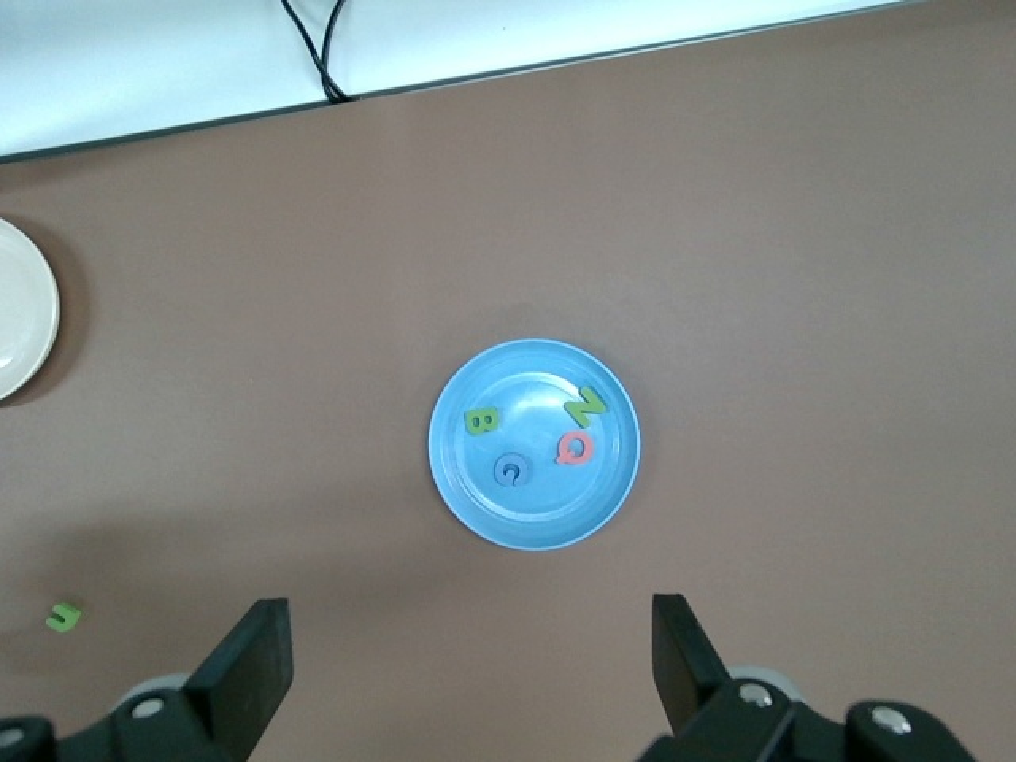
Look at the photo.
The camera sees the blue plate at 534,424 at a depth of 596 millimetres.
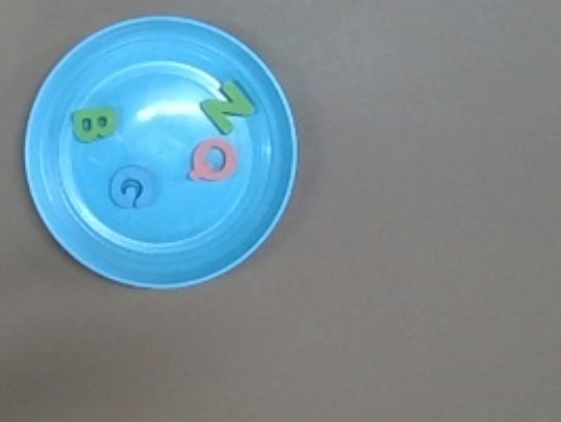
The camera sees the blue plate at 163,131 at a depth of 614 millimetres.
